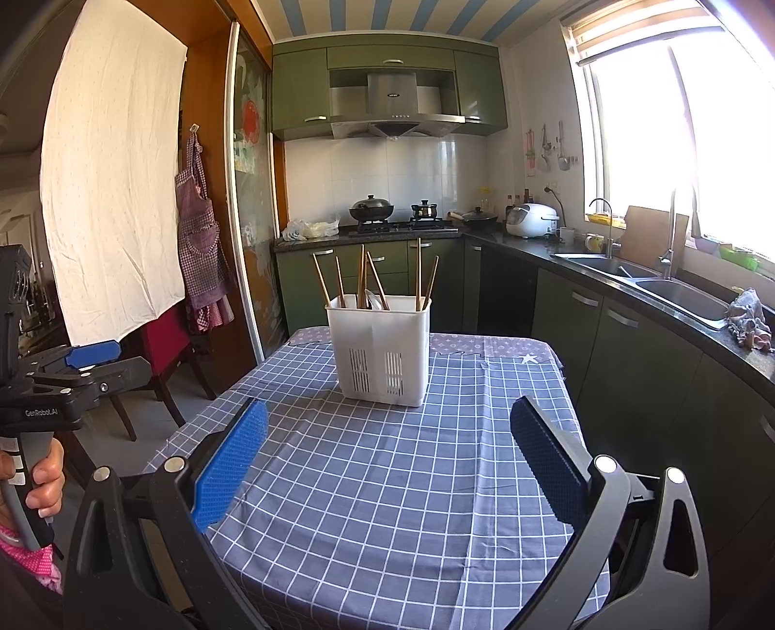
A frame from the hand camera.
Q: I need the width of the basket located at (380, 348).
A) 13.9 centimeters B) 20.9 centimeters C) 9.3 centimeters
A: A
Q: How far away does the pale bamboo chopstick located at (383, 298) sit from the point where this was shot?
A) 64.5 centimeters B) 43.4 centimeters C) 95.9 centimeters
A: B
